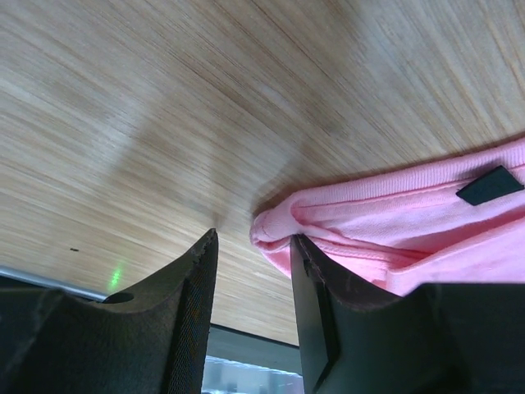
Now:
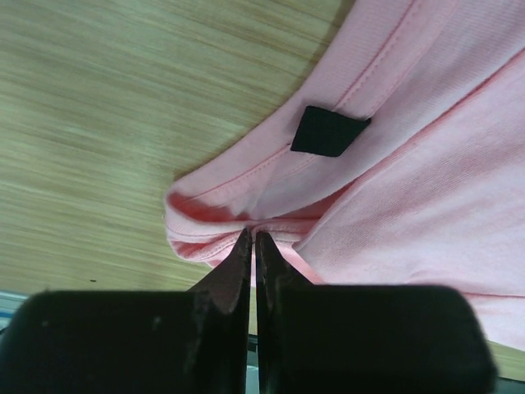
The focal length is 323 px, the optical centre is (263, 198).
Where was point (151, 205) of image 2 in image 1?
[259, 192]
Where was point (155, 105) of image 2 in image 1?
[395, 105]
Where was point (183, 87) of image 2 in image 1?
[443, 100]
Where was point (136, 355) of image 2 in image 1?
on the gripper
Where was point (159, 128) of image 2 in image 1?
[370, 126]
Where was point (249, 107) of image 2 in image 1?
[474, 139]
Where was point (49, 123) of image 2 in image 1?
[246, 74]
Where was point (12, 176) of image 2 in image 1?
[106, 112]
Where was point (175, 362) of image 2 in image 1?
on the gripper
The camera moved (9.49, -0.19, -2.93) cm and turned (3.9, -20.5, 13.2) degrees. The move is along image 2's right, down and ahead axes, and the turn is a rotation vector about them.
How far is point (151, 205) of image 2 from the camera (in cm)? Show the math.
Same point in image 1: (259, 192)
Lens distortion: small
Corrected for the turn = (259, 192) rotated by (-3.9, 20.5, -13.2) degrees = (379, 202)
Parallax in x = 379 − 151 = 228 px
Pixels from centre = 379 − 263 = 116 px
Depth = (focal length × move right − pixels from centre × move ahead) ÷ parallax = (323 × 9.49 − 116 × (-2.93)) ÷ 228 = (3065.27 − (-339.88)) ÷ 228 = 3405.15 ÷ 228 = 14.9 cm
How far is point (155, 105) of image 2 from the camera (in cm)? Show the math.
Same point in image 1: (395, 105)
Lens distortion: small
Corrected for the turn = (395, 105) rotated by (-3.9, 20.5, -13.2) degrees = (523, 61)
Parallax in x = 523 − 155 = 368 px
Pixels from centre = 523 − 263 = 260 px
Depth = (focal length × move right − pixels from centre × move ahead) ÷ parallax = (323 × 9.49 − 260 × (-2.93)) ÷ 368 = (3065.27 − (-761.8)) ÷ 368 = 3827.07 ÷ 368 = 10.4 cm
